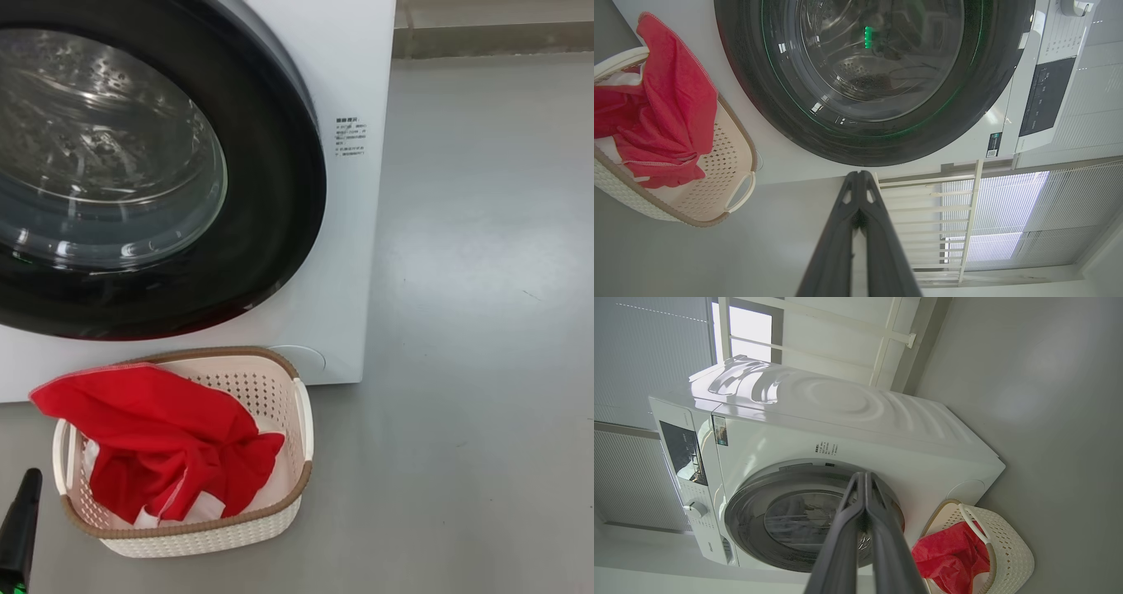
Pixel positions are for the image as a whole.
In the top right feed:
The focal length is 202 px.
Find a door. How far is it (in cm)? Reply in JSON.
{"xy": [859, 136], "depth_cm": 42.5}
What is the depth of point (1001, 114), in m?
0.409
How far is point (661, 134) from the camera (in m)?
0.312
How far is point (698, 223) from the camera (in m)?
0.337
